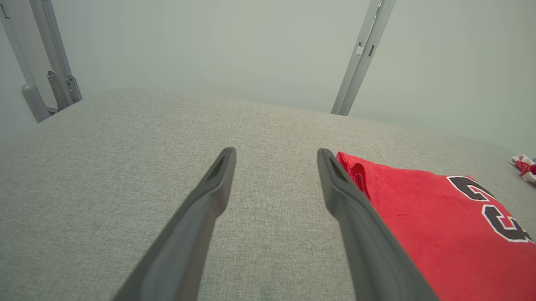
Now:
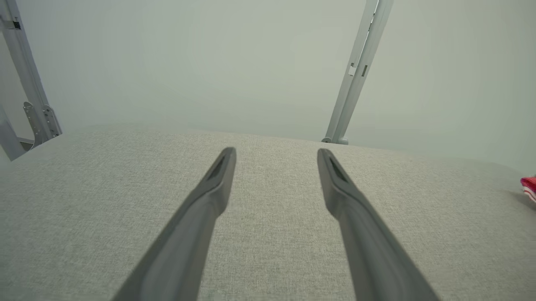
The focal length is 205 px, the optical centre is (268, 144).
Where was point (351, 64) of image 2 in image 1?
[359, 44]
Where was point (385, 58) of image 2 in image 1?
[391, 39]
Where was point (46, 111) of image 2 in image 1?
[69, 80]
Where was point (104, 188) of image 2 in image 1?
[148, 130]
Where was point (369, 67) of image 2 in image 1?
[376, 47]
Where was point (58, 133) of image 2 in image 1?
[79, 100]
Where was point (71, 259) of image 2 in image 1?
[131, 174]
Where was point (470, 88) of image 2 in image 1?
[472, 72]
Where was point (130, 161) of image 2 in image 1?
[165, 113]
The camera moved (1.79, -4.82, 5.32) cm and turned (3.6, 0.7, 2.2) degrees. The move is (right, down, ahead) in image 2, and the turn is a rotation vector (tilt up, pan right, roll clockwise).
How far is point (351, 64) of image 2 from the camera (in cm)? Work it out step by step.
Match in image 1: (359, 44)
Lens distortion: small
With the camera's turn undone = (359, 44) rotated by (-3.6, -0.7, -2.2) degrees = (350, 57)
Shift in y = 57 - 64 = -7 px, too small to triangulate
Depth ~ 63.1 cm
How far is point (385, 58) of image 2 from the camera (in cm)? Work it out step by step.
Match in image 1: (391, 39)
Lens distortion: small
With the camera's turn undone = (391, 39) rotated by (-3.6, -0.7, -2.2) degrees = (380, 51)
Shift in y = 51 - 58 = -7 px, too small to triangulate
Depth ~ 62.5 cm
